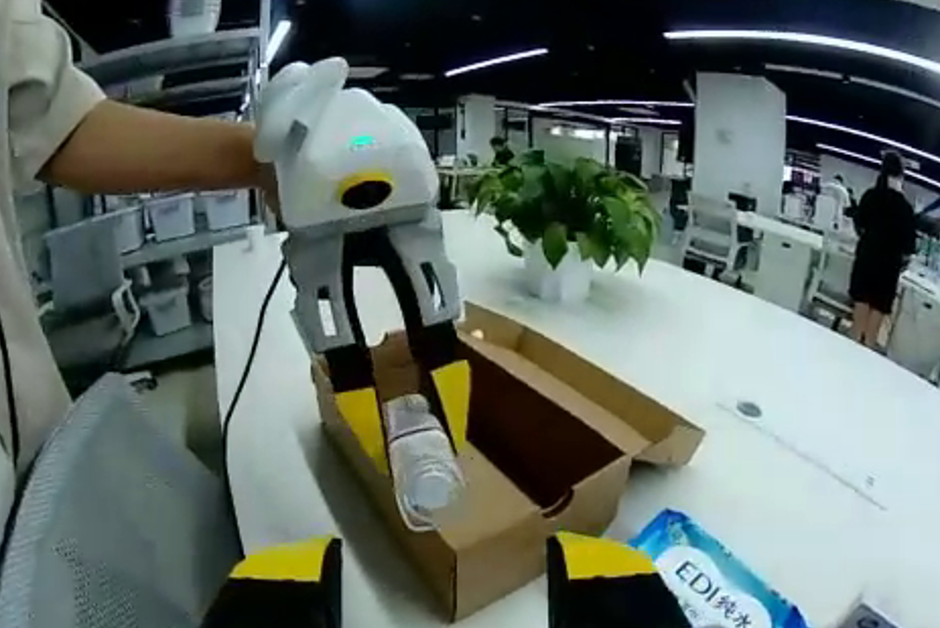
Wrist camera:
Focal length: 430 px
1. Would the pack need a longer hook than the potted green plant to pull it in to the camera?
no
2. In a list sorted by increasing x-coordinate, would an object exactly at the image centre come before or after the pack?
before
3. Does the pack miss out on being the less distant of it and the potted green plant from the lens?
no
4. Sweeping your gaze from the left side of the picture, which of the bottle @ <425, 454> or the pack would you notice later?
the pack
